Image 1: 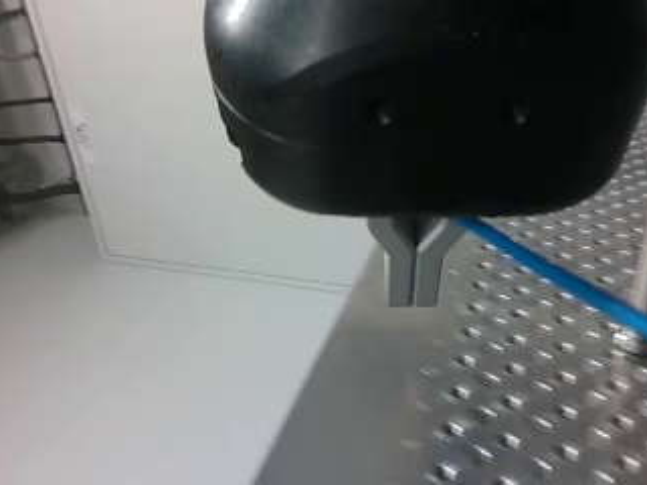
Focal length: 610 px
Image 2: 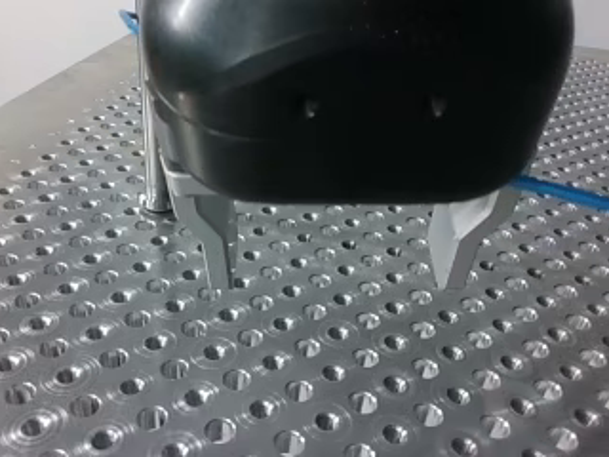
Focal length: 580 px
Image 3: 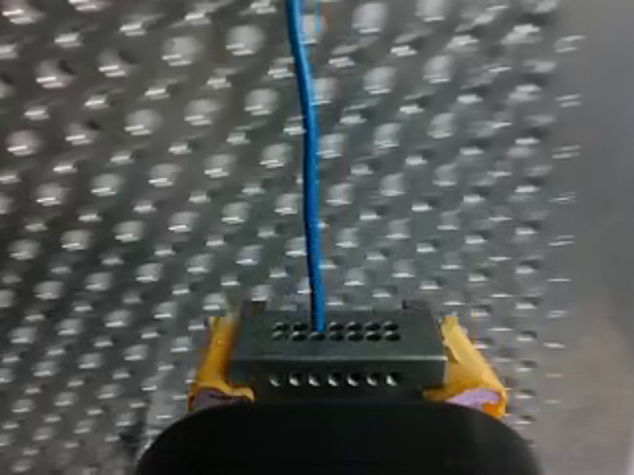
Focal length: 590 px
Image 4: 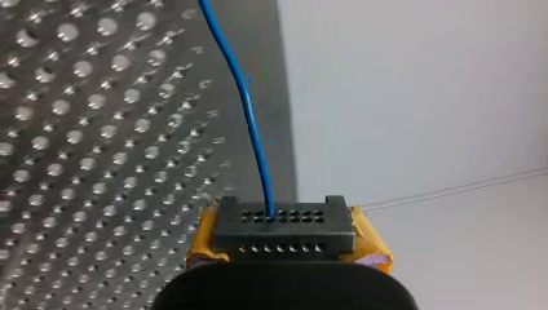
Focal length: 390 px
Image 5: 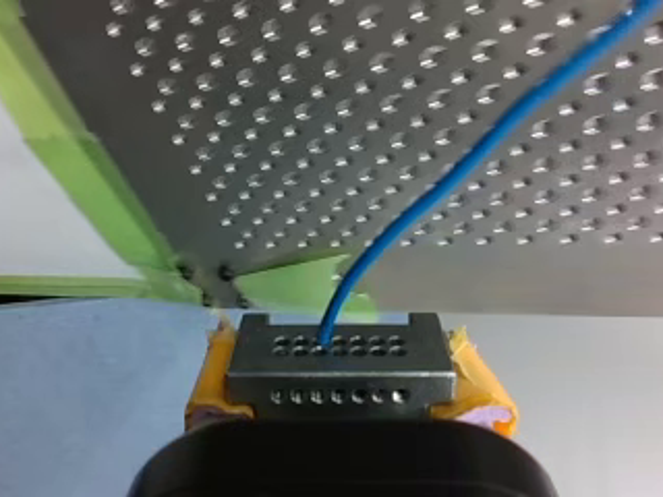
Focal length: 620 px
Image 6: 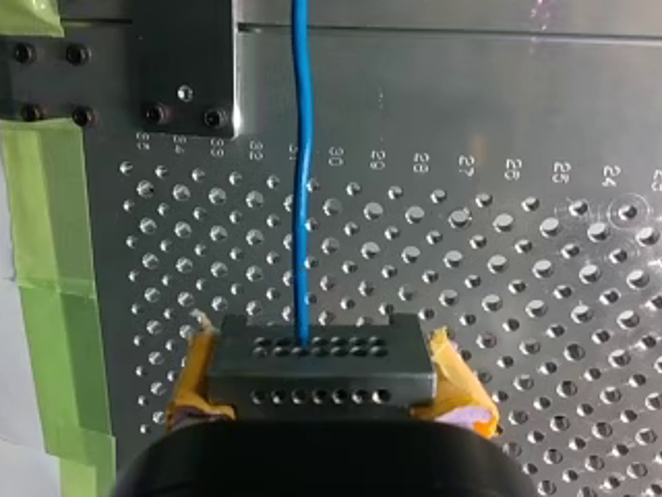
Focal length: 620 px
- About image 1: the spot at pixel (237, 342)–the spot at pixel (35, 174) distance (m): 0.96
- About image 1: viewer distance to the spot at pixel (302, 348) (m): 1.33
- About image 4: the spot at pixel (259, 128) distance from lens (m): 0.26
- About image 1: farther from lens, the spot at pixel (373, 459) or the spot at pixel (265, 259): spot at pixel (265, 259)
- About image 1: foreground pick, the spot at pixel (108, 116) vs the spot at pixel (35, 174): spot at pixel (108, 116)
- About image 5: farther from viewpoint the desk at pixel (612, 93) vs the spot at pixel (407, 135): spot at pixel (407, 135)
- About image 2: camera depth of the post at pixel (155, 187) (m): 0.26
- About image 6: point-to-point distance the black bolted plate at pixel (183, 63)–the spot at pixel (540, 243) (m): 0.19
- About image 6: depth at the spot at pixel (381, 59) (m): 0.28
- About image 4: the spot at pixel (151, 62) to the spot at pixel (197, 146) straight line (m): 0.06
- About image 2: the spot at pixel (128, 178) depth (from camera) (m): 0.29
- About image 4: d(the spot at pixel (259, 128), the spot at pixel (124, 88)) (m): 0.08
